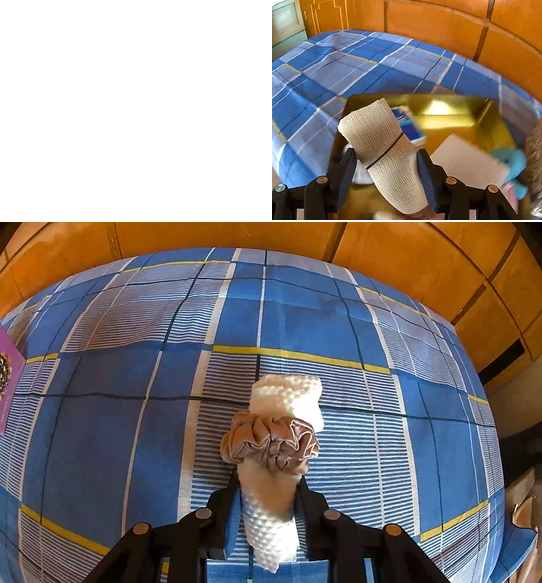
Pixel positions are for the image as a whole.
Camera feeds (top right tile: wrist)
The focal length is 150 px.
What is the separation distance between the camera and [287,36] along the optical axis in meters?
2.106

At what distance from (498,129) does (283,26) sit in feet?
11.874

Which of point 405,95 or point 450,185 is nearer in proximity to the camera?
point 450,185

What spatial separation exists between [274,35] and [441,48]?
330.5 centimetres

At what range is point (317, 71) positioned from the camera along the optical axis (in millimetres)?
355

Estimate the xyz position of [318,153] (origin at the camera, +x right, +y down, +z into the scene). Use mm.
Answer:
(-145, 73, 205)

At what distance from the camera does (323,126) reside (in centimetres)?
24.1

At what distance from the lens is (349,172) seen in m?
0.086

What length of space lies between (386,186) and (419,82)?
280 mm

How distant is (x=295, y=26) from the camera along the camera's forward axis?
215.5 centimetres

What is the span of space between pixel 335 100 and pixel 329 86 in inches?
2.14

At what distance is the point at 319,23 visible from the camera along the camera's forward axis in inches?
45.80

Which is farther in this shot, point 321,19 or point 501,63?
point 321,19

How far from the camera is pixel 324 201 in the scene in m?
0.054

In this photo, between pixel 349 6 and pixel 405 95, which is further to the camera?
pixel 349 6

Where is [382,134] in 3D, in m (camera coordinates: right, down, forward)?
(-0.020, 0.019, 0.117)

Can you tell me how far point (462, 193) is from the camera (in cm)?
6.6
